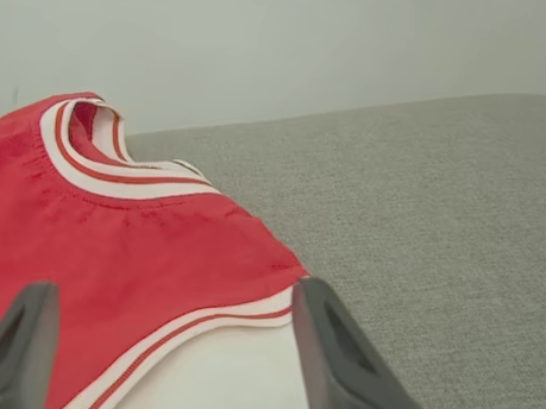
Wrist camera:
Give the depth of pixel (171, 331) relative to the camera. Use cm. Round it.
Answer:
about 22 cm
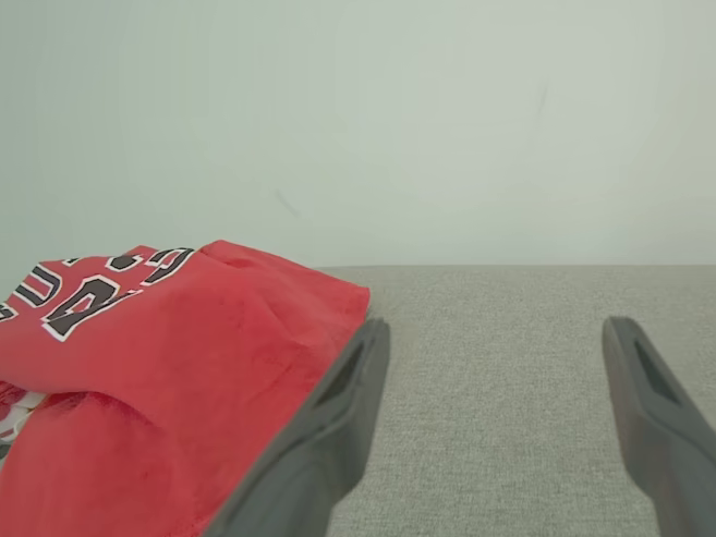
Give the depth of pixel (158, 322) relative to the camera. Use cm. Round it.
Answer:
about 29 cm
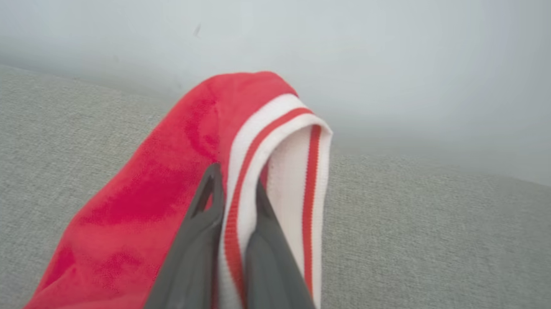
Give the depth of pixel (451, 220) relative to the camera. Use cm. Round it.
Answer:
about 22 cm
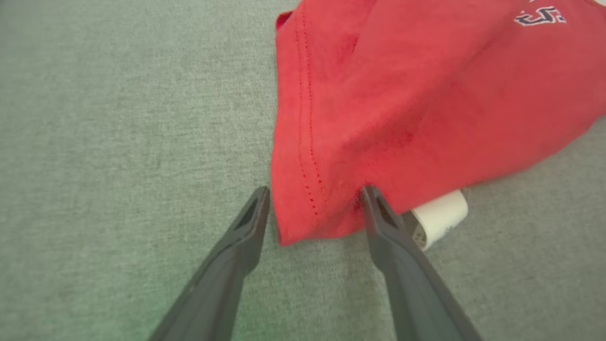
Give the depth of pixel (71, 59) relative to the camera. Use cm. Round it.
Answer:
about 15 cm
